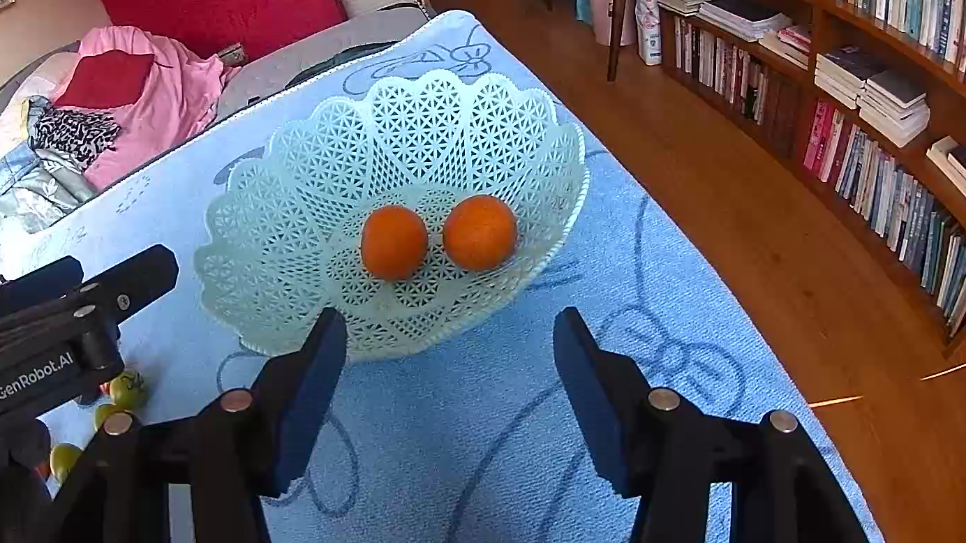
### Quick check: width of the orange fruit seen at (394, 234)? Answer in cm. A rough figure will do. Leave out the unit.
3

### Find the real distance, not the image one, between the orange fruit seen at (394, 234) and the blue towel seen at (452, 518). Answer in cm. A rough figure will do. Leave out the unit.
13

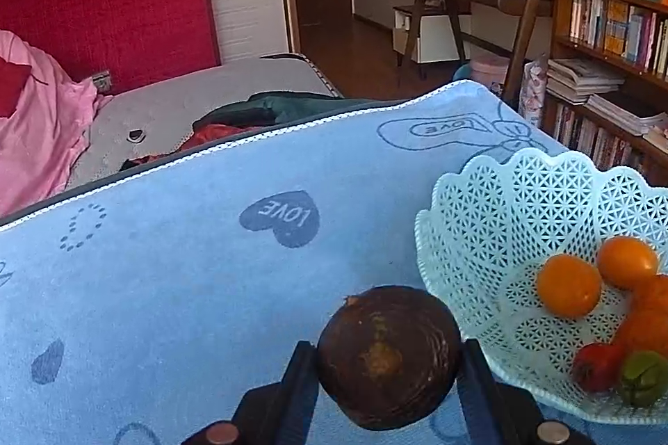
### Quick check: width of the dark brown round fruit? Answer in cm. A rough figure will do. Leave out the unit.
4

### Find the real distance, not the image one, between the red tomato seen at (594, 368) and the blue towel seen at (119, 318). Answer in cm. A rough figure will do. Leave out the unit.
30

